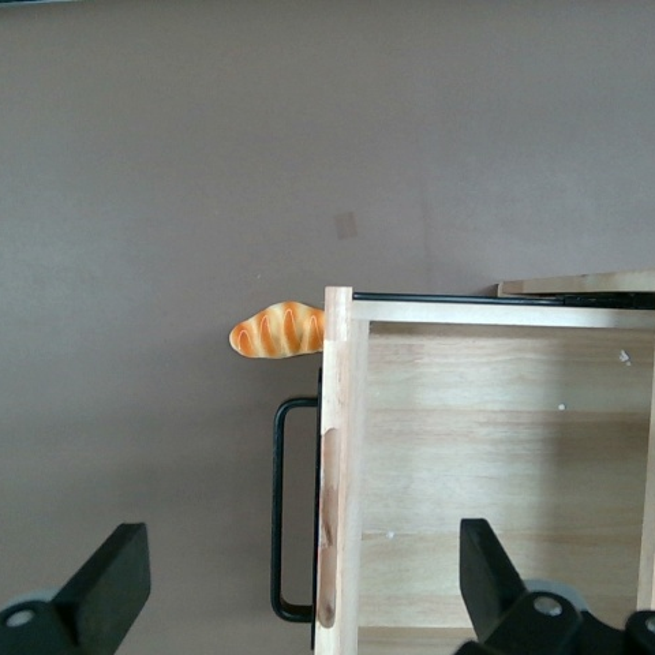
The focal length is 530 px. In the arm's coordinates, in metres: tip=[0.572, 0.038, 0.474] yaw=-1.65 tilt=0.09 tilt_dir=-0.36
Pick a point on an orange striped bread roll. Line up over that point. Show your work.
Orange striped bread roll: at (288, 328)
Where the gripper would land: (317, 349)
Gap right in the image ≈ -0.032 m
Gap up in the image ≈ 0.027 m
Image right, in the arm's axes = (cos(yaw), sin(yaw)) = (cos(-1.65), sin(-1.65)) = (-0.079, -0.997)
Image up, in the arm's axes = (-sin(yaw), cos(yaw)) = (0.997, -0.079)
Move = gap right × image right + gap up × image up = -0.032 × (-0.079, -0.997) + 0.027 × (0.997, -0.079) = (0.029, 0.030) m
Goal = tip + move = (0.572, 0.038) + (0.029, 0.030) = (0.601, 0.068) m
Length of the move = √(0.029² + 0.030²) = 0.042 m
Lined up before the move (within 0.02 m)? 0.042 ≥ 0.02, so no
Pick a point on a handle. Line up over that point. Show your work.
Handle: at (285, 610)
Where the gripper would land: (317, 349)
Gap right in the image ≈ -0.023 m
Gap up in the image ≈ -0.165 m
Image right, in the arm's axes = (cos(yaw), sin(yaw)) = (cos(-1.65), sin(-1.65)) = (-0.079, -0.997)
Image up, in the arm's axes = (-sin(yaw), cos(yaw)) = (0.997, -0.079)
Move = gap right × image right + gap up × image up = -0.023 × (-0.079, -0.997) + (-0.165) × (0.997, -0.079) = (-0.163, 0.036) m
Goal = tip + move = (0.572, 0.038) + (-0.163, 0.036) = (0.409, 0.074) m
Length of the move = √((-0.163)² + 0.036²) = 0.167 m
Lined up before the move (within 0.02 m)? 0.167 ≥ 0.02, so no
